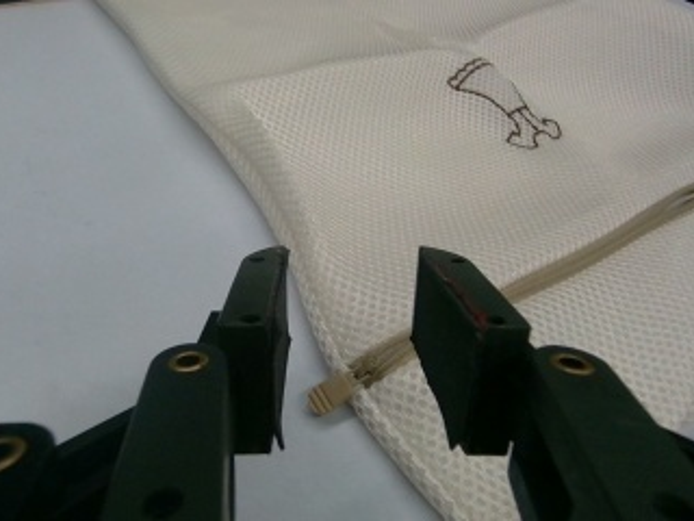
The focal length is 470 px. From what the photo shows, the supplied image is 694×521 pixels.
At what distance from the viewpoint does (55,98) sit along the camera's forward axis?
0.251m

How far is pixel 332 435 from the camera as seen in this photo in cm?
16.6

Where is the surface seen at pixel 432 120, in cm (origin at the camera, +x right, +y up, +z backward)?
(4.9, 8.1, -27.8)

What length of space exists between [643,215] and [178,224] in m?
0.231

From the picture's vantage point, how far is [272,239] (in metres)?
0.217

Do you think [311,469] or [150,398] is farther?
[311,469]

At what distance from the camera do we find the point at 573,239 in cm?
23.1

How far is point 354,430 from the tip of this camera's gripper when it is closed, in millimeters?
77

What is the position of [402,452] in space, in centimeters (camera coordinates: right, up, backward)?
(1.8, -6.5, -16.1)

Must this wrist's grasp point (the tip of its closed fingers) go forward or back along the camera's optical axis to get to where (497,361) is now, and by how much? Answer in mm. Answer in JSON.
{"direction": "back", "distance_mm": 36}

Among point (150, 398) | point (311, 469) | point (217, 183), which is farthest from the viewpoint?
point (217, 183)

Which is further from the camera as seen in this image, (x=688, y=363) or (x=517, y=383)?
(x=688, y=363)

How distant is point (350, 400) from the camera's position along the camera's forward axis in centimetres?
17.1

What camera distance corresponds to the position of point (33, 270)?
0.609 ft

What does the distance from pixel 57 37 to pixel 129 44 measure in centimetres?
4.5

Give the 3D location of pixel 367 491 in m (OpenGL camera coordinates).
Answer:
(0.007, -0.077, -0.157)

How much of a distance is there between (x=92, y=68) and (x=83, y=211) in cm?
11.9

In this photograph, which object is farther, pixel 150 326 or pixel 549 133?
pixel 549 133

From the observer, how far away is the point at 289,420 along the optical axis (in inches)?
6.58

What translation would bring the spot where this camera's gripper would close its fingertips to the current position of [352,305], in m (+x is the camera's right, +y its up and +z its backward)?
(0.002, -0.010, -0.075)

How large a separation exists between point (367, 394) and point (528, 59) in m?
0.279

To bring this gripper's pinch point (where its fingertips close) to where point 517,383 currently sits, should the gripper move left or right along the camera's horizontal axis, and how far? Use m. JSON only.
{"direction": "right", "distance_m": 0.027}

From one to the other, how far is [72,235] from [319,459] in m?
0.143

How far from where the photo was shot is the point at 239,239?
213 mm

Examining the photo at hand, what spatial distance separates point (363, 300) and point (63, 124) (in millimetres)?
188

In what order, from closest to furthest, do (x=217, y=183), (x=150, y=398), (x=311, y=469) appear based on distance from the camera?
(x=150, y=398) → (x=311, y=469) → (x=217, y=183)

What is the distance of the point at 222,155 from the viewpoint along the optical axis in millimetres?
245
